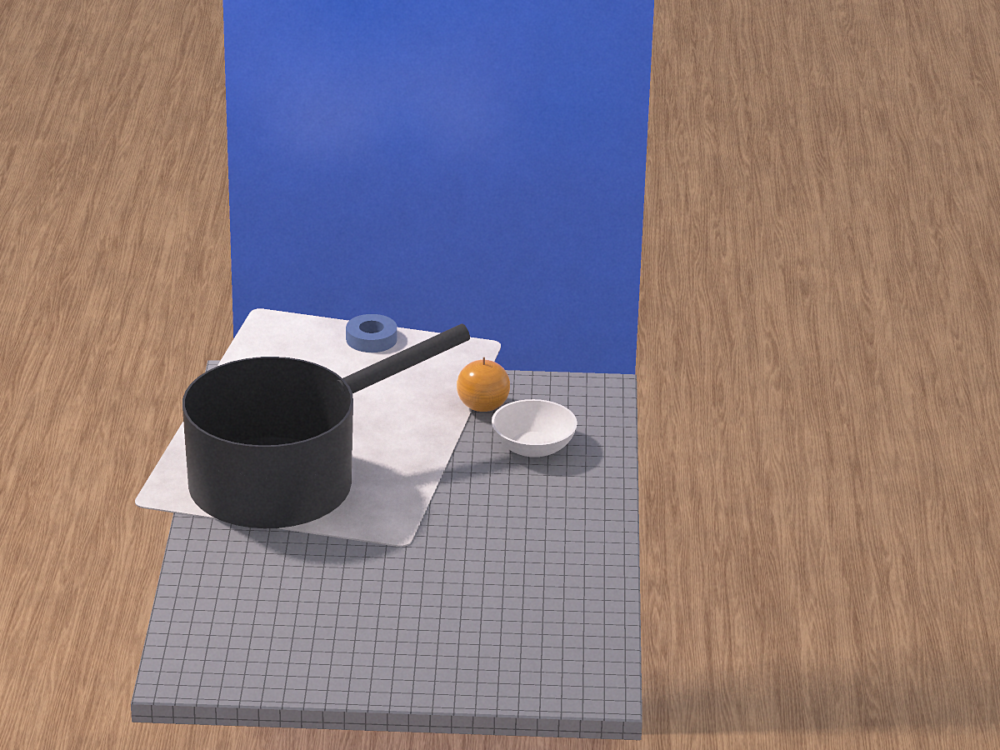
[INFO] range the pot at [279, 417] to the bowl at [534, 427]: 0.31 m
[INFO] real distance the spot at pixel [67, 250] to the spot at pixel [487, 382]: 2.30 m
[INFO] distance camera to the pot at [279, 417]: 3.58 m
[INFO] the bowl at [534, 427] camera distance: 3.62 m
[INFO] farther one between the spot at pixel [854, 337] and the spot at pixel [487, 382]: the spot at pixel [854, 337]
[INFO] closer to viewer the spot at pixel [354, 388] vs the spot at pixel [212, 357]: the spot at pixel [354, 388]
